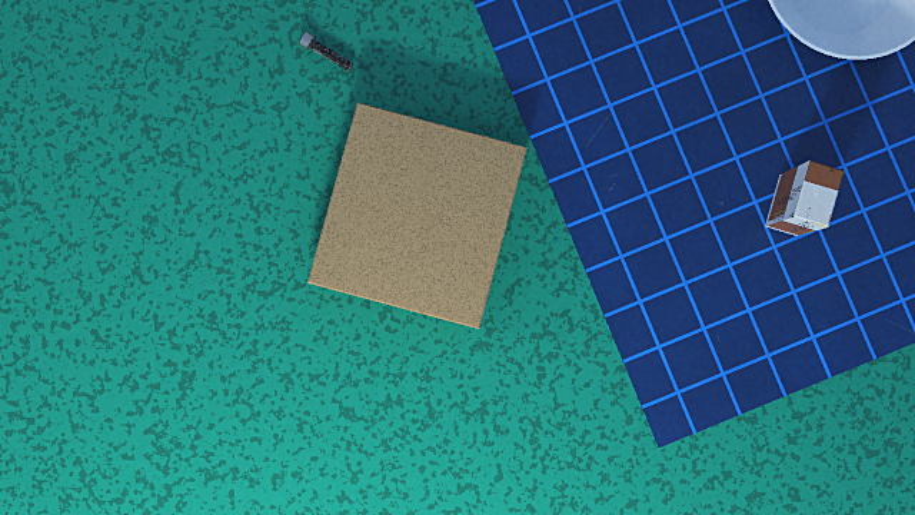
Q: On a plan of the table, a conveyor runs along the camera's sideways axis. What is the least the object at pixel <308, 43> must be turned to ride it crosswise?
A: 53 degrees
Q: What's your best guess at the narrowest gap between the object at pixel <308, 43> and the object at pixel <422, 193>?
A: 2.3 centimeters
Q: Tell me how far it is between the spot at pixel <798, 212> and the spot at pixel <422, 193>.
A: 19.5 centimeters
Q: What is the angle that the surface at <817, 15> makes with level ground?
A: 0 degrees
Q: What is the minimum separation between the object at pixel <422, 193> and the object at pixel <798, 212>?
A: 14.0 centimeters
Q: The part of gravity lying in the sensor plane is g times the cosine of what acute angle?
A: 86 degrees
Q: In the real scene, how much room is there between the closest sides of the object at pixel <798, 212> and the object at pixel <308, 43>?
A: 24.7 centimeters
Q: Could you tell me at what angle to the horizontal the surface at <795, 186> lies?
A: 89 degrees
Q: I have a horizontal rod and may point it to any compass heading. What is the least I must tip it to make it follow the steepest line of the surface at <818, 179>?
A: 0 degrees
